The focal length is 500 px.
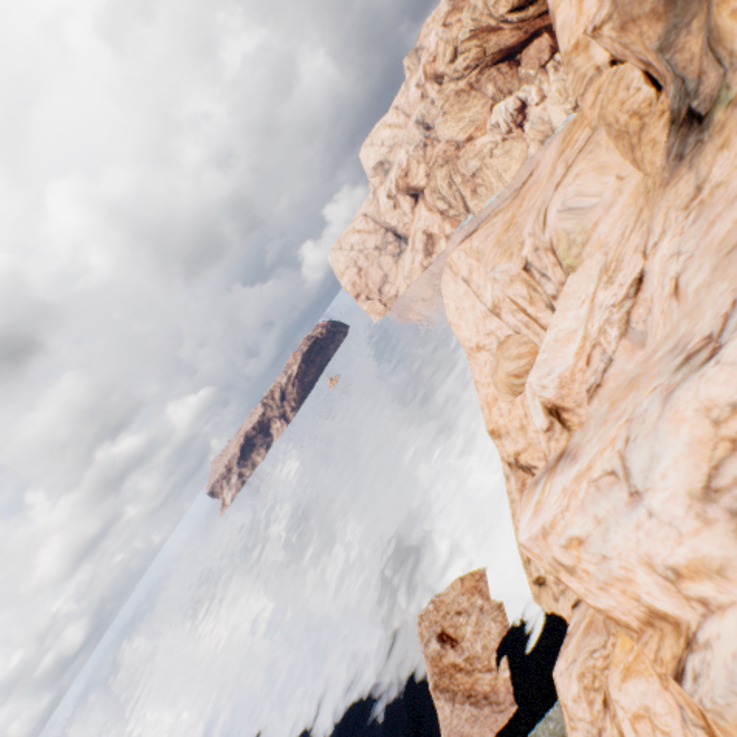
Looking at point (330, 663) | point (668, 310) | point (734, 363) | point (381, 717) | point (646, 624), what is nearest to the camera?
point (734, 363)

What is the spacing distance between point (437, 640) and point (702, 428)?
39662mm

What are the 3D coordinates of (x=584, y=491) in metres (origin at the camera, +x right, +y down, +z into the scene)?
(3.63, 2.03, 8.34)

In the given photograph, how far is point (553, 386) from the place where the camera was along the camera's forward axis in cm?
1624

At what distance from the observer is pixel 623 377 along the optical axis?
1342 centimetres

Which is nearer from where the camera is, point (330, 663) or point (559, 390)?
point (559, 390)

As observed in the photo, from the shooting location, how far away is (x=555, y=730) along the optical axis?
2906 cm

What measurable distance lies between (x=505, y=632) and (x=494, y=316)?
23.5 metres

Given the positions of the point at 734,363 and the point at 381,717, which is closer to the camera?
the point at 734,363

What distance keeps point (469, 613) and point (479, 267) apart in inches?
1101

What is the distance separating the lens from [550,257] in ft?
64.9

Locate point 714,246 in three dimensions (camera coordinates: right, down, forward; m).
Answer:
(6.40, -2.26, 8.95)

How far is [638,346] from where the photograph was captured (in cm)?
1326

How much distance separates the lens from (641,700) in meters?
16.3

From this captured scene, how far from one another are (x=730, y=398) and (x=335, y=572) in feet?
238

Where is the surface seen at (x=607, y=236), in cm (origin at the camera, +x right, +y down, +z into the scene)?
(802, -445, 1622)

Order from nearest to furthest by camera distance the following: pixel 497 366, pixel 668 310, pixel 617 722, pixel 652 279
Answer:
pixel 668 310, pixel 652 279, pixel 617 722, pixel 497 366

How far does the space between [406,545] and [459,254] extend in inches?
1502

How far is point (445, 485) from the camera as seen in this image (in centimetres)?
5885

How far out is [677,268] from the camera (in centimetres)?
1024

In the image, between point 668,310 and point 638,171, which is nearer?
point 668,310

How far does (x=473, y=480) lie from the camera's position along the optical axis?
5396cm

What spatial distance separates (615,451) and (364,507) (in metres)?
72.4
